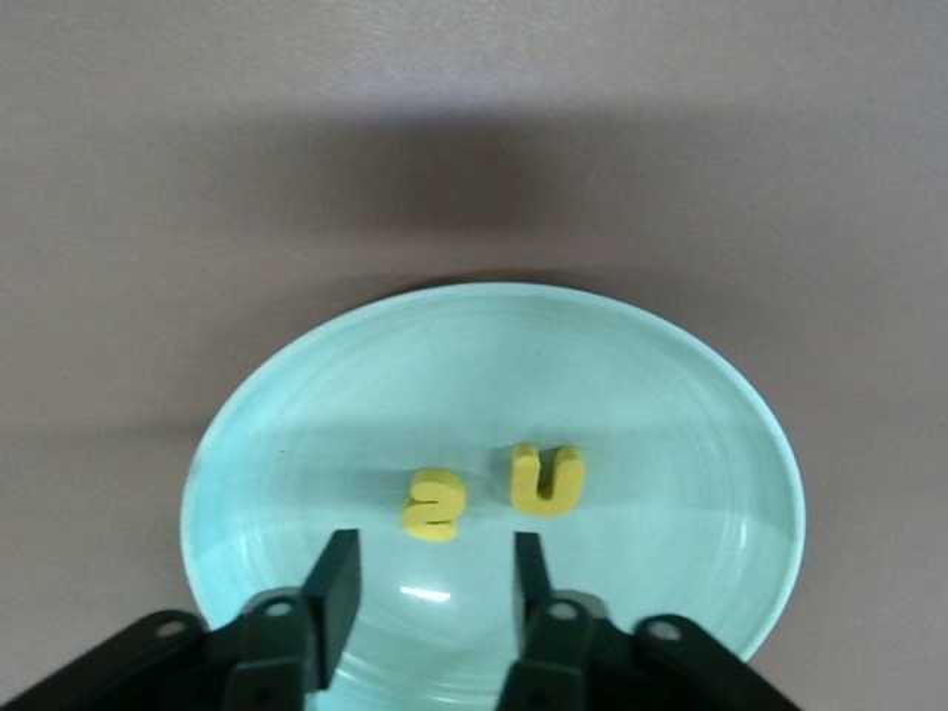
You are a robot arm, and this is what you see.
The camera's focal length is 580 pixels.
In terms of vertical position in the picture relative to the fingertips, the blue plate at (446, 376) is further up.
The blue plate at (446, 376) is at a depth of 179 mm.
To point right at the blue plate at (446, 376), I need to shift 1 mm right and 52 mm up.
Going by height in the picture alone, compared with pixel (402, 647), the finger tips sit higher.
